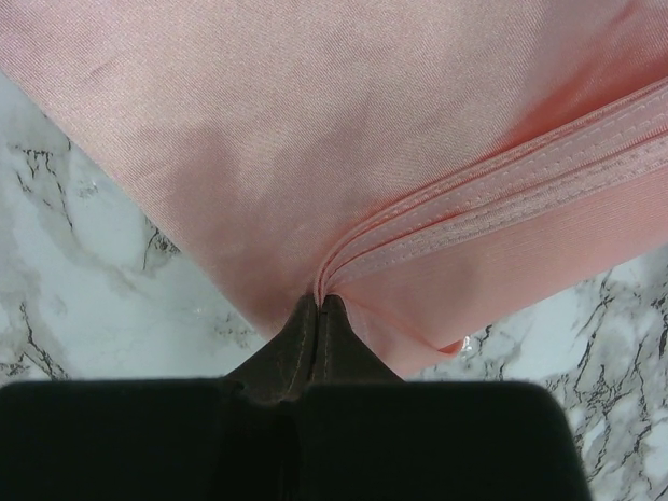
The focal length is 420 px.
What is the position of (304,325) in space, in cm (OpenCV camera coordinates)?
(-0.8, 2.0, 11.3)

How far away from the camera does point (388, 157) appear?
13.0 centimetres

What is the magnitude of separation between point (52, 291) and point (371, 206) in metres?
0.123

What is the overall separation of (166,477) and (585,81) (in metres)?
0.140

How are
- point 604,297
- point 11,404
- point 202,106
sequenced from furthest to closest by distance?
1. point 604,297
2. point 202,106
3. point 11,404

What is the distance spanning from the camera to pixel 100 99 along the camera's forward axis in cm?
12.3

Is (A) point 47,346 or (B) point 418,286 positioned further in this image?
(A) point 47,346

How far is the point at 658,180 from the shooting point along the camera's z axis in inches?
4.94

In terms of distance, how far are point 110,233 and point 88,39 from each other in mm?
62

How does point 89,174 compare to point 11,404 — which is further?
point 89,174

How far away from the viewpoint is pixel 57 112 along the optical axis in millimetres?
126

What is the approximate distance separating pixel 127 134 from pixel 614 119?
0.471 ft

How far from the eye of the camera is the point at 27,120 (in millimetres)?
133

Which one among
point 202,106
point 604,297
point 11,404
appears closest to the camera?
point 11,404

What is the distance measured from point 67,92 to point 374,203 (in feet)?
0.317

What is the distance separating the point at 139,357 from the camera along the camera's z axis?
16.9cm

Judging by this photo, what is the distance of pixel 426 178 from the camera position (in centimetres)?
13.2

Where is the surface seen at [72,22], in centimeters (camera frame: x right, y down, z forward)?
(-7.2, -6.3, 11.6)

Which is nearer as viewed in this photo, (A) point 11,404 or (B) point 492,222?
(A) point 11,404

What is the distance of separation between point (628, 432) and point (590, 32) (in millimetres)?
161

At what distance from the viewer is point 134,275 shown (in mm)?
154

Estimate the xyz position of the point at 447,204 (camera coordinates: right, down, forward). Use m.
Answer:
(0.035, -0.014, 0.131)

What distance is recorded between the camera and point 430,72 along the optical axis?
4.72 inches
